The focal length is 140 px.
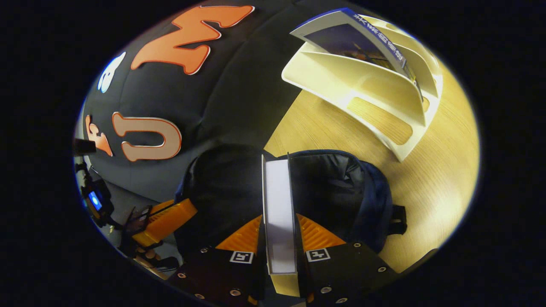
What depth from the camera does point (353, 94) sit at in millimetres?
280

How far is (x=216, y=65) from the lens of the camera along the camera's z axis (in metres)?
0.310

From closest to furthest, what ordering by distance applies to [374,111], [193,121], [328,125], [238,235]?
[238,235] < [374,111] < [328,125] < [193,121]

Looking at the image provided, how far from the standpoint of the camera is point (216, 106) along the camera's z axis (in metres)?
0.426

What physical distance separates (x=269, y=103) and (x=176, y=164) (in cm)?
50.8

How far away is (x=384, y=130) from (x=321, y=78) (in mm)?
200

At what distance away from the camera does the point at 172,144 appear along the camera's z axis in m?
0.446

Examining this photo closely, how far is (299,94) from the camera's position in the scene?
19.77 inches

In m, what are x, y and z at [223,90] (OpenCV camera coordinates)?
(-0.168, -0.254, 0.390)

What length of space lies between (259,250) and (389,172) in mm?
256

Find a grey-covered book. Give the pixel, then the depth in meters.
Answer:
(279, 204), 0.135 meters

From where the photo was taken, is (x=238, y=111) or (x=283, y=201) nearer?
(x=283, y=201)

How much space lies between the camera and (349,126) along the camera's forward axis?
0.946ft

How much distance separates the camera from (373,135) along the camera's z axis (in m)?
0.231

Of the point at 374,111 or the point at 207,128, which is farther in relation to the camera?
the point at 207,128

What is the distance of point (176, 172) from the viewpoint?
53.7cm

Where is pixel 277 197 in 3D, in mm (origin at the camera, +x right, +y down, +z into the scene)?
(5, 49, 141)

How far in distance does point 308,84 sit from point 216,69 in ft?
0.962
